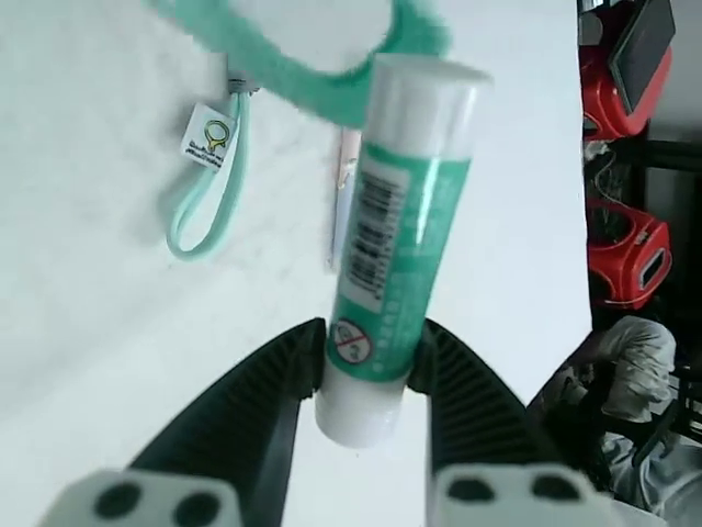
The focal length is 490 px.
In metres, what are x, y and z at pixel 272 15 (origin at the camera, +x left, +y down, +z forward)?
(0.055, -0.153, 0.307)

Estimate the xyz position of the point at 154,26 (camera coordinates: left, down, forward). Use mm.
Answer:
(109, -124, 260)

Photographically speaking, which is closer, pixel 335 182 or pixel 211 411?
pixel 211 411

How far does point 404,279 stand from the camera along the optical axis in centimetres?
11.0

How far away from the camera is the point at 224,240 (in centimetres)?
33.0

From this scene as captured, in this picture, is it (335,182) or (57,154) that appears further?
(335,182)

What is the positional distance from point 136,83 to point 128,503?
245mm

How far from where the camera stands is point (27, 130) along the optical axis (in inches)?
9.13

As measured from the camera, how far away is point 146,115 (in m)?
0.27

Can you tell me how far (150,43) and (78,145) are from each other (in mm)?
66

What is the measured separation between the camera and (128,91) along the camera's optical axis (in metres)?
0.26

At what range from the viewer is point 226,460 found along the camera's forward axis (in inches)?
3.35

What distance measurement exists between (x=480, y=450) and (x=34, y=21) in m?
0.26

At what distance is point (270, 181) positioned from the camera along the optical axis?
1.118ft

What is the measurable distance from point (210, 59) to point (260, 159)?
6.8 centimetres

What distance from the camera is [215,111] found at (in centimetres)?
29.4

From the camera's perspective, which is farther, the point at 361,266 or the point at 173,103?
the point at 173,103

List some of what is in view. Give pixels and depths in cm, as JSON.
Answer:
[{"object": "glue stick", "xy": [400, 220], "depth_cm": 10.5}]
